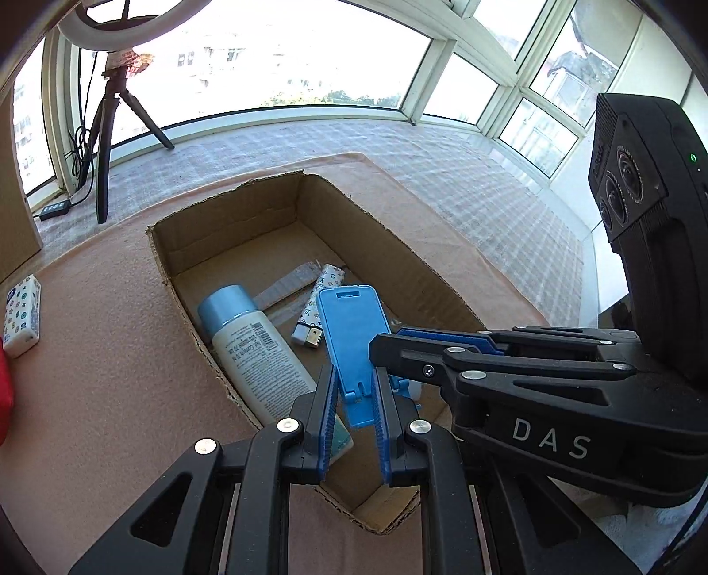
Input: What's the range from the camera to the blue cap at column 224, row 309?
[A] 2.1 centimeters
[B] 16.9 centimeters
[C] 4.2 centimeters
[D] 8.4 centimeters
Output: [B] 16.9 centimeters
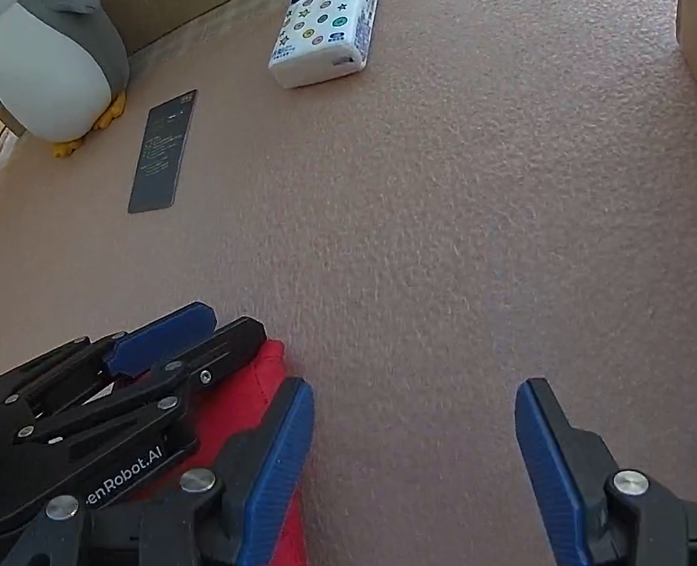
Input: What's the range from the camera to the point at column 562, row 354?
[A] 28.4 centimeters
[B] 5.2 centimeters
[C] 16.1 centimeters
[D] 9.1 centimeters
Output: [C] 16.1 centimeters
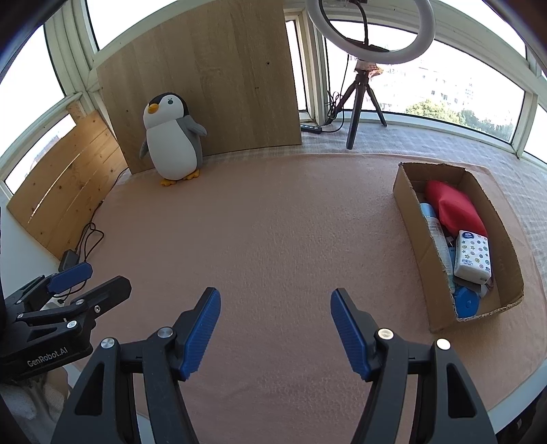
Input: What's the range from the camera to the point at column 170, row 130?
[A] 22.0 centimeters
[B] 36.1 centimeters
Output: [B] 36.1 centimeters
